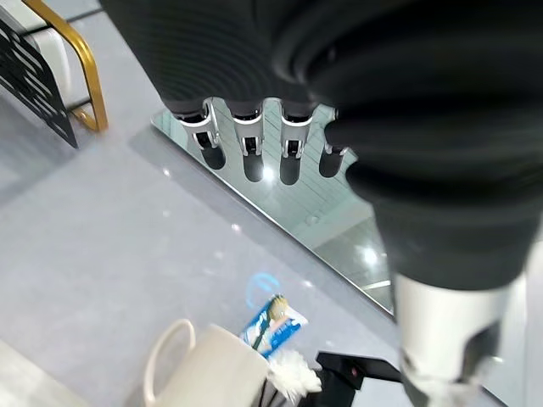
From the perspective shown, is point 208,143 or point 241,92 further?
point 208,143

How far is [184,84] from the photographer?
2.99 inches

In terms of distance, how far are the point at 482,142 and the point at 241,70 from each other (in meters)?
0.055

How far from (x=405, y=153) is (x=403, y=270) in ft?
0.111

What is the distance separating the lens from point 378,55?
4.7 cm

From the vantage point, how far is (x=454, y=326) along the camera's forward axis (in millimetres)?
73

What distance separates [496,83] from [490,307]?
54 mm

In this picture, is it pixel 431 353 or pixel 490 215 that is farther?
pixel 431 353

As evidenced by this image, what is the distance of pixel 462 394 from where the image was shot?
0.085 metres

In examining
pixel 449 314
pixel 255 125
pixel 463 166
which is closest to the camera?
pixel 463 166

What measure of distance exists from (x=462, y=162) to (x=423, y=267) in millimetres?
29

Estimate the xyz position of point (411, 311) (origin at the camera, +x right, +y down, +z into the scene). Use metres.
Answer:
(0.038, 0.026, 0.077)

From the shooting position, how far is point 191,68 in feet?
0.226

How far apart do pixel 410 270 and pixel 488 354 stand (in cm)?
3.7

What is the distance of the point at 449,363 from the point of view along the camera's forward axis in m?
0.080

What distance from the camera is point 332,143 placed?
2.54 inches

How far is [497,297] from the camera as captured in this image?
0.218 feet

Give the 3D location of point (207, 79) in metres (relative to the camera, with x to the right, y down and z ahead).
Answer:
(-0.019, -0.038, 0.073)

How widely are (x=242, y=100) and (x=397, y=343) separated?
0.452 metres

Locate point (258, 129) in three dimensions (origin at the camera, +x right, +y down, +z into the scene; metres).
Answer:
(-0.010, -0.049, 0.145)

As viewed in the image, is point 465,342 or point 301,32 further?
point 465,342

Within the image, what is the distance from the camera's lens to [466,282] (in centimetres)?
6.5

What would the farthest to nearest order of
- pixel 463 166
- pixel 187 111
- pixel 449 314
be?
pixel 187 111 > pixel 449 314 > pixel 463 166
